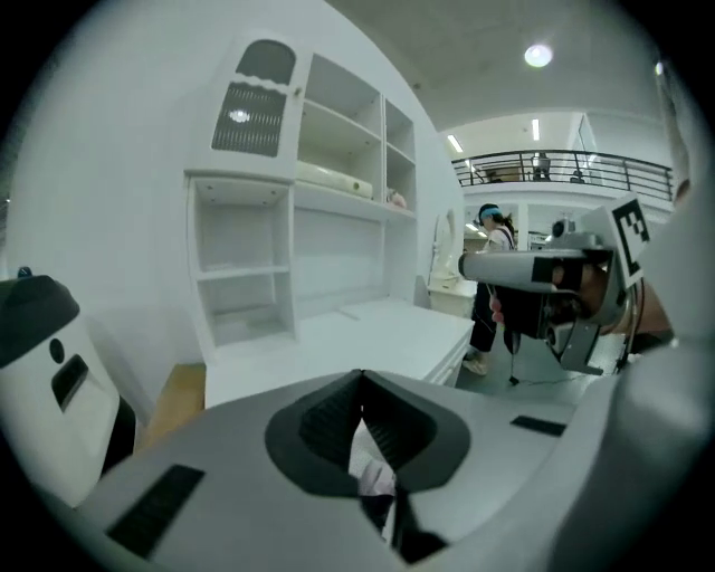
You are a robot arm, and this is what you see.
Input: Which is the more faraway one, the point at (335, 334) or the point at (393, 307)?
Output: the point at (393, 307)
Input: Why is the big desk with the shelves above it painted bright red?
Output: The desk and its shelves are actually white, not red.
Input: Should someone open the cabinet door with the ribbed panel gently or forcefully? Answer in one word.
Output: Gently
Input: the depth at the point at (381, 205)?
Output: 67.5 centimetres
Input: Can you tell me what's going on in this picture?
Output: A gripper's dark jaws point toward a white desk with mostly empty shelves and a cabinet, while a person wearing a blue headband stands in the bright room beyond, below a railed upper level.
Input: The person at (484, 324) — depth?
Output: 119.1 centimetres
